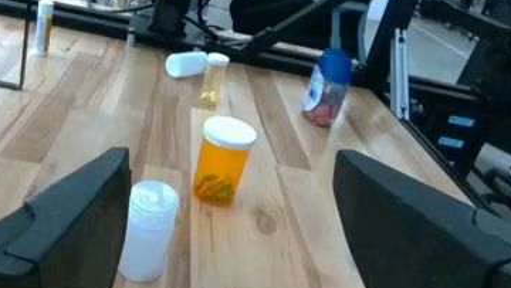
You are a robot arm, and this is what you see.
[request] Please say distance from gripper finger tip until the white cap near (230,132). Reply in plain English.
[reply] It measures 27.8 centimeters.
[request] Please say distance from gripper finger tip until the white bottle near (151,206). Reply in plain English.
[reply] It measures 19.1 centimeters.
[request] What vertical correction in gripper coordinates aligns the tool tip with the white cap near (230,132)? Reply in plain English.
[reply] The gripper should go 10.9 centimeters down.
